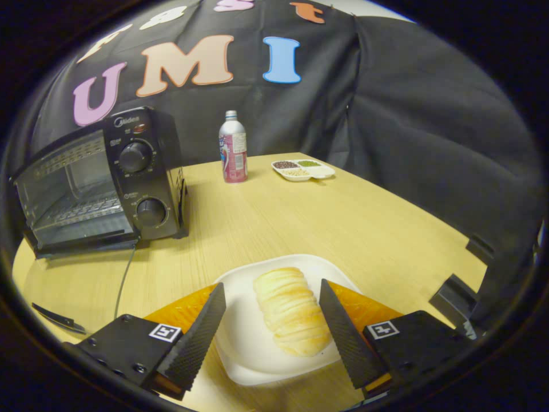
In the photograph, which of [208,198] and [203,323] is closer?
[203,323]

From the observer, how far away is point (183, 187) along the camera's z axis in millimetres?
336

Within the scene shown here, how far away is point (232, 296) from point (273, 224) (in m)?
0.15

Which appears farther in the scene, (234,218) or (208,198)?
(208,198)

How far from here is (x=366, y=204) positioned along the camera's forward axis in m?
0.34

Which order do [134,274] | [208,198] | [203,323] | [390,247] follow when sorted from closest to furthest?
1. [203,323]
2. [134,274]
3. [390,247]
4. [208,198]

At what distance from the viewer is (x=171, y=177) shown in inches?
8.18

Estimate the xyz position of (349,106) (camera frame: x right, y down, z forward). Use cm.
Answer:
(38.2, -59.5, 77.9)

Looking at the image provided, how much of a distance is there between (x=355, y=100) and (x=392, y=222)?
2.666 ft

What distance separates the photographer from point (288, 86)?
0.62 metres

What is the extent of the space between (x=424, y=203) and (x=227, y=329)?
83.2 cm

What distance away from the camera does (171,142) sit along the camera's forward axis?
0.803 feet

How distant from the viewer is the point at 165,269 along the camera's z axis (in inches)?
7.50

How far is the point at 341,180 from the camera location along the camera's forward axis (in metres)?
0.46

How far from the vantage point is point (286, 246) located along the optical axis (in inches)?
9.31

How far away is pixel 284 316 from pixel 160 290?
14.2 cm

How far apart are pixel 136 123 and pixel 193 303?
0.651 feet

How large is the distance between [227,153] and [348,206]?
0.975 ft

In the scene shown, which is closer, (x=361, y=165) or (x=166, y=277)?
(x=166, y=277)

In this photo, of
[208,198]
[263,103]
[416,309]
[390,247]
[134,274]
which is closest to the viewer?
[416,309]

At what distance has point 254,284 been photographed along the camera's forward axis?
15.9 cm

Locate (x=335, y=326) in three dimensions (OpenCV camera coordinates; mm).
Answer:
(38, 86, 89)

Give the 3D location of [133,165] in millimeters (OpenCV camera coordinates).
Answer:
(-145, -50, 149)
